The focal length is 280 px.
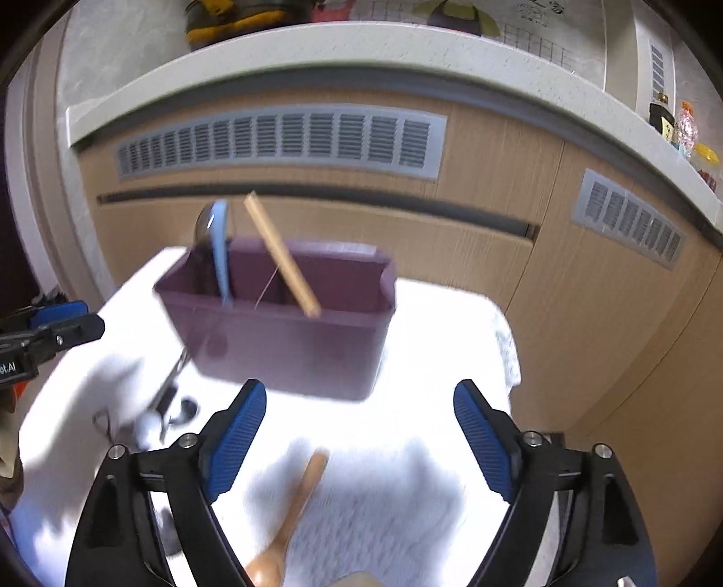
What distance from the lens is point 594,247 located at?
0.939 feet

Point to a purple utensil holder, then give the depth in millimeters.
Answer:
(289, 330), 176 millimeters

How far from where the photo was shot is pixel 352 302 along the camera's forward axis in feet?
0.810

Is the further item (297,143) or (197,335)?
(297,143)

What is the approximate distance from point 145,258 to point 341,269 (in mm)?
522

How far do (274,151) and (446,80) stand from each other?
8.98 inches

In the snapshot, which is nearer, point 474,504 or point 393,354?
point 474,504

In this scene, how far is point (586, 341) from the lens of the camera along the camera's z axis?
1.263 ft

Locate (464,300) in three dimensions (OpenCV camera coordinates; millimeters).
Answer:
(142, -7, 358)

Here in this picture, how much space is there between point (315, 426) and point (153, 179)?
1.563 ft

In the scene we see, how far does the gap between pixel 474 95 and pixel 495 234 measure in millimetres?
179

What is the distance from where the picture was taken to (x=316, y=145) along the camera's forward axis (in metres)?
0.295

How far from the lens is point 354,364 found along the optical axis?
0.195 m

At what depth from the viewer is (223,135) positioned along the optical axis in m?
0.296

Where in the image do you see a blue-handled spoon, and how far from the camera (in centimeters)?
(219, 253), 22.0 centimeters

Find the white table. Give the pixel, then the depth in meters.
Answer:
(429, 325), 0.317 meters

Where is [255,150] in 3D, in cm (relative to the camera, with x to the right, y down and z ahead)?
(-13.7, -20.6, 30.7)

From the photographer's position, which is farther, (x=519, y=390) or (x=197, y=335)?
(x=519, y=390)

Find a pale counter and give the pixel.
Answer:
[316, 45]

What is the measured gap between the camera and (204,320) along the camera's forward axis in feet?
0.586

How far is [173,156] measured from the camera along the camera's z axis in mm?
321

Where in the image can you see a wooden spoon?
(294, 510)
